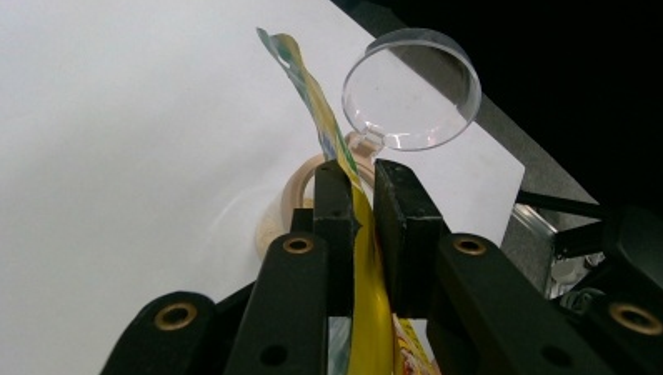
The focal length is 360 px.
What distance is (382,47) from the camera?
0.19 meters

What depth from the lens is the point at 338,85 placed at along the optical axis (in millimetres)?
391

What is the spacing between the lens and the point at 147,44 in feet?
1.04

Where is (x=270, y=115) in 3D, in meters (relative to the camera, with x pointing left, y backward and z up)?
(0.058, -0.343, 0.068)

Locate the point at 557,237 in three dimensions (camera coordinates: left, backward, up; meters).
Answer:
(-0.922, -1.486, -0.204)

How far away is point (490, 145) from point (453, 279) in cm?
43.4

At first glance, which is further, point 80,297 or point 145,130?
point 145,130

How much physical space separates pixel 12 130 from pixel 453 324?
12.45 inches

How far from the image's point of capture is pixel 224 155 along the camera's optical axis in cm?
31.0

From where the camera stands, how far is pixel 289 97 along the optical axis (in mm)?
359

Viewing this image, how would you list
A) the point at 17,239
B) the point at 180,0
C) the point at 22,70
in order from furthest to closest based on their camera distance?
the point at 180,0
the point at 22,70
the point at 17,239

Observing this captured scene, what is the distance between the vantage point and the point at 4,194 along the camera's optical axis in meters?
0.24

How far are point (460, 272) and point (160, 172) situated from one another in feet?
0.89

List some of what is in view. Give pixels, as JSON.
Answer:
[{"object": "cup", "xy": [294, 204]}, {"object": "yellow bag", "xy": [330, 144]}]

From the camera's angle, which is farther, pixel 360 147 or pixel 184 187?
pixel 184 187

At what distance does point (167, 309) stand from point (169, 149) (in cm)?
26.1

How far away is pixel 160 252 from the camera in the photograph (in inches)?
10.38

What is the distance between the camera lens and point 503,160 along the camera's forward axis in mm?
456
